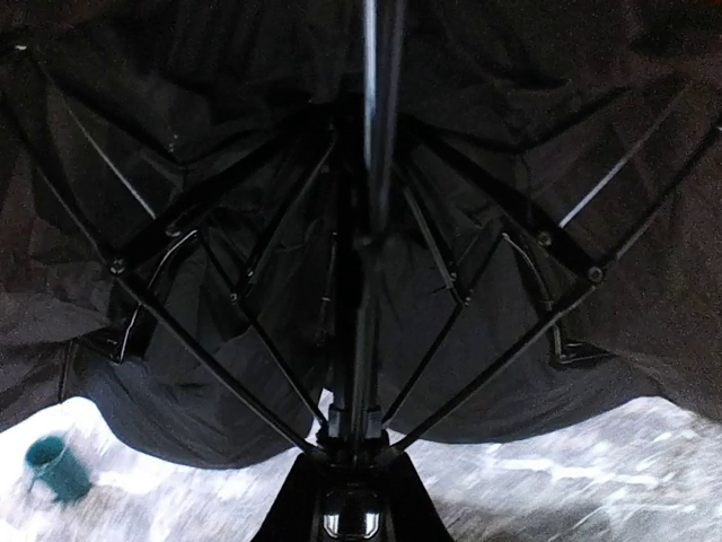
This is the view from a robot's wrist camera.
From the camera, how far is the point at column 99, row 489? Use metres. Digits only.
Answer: 0.44
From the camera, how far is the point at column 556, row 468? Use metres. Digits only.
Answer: 0.40
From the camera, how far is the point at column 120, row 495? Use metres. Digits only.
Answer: 0.43
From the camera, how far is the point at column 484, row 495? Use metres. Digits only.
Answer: 0.39
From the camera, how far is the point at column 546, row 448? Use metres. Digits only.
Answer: 0.43
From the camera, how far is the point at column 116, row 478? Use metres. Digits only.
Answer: 0.46
